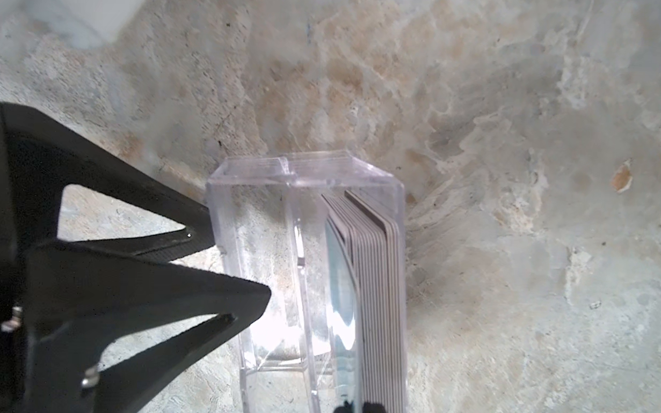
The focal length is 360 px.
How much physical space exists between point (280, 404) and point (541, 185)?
16.9cm

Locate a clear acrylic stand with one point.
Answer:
(263,265)

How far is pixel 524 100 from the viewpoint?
14.4 cm

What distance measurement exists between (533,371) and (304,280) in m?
0.120

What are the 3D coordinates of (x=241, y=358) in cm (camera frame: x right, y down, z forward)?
(-4.7, 7.7, 19.6)

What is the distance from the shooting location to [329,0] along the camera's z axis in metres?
0.151

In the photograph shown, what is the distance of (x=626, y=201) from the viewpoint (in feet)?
0.471

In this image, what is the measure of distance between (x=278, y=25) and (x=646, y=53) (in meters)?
0.146

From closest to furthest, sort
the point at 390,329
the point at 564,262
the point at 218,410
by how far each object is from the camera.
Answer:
the point at 390,329
the point at 564,262
the point at 218,410

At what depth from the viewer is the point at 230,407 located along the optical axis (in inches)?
8.15

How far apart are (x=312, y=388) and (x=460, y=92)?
0.152 meters

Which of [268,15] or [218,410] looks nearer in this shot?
[268,15]

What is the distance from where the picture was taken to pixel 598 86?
0.137 m

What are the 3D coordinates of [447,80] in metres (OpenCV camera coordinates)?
(0.049, -0.048, 0.148)

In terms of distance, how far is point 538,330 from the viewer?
16.3cm

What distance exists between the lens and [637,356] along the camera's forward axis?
0.156m

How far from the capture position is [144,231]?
0.192 m

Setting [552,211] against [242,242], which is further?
[242,242]
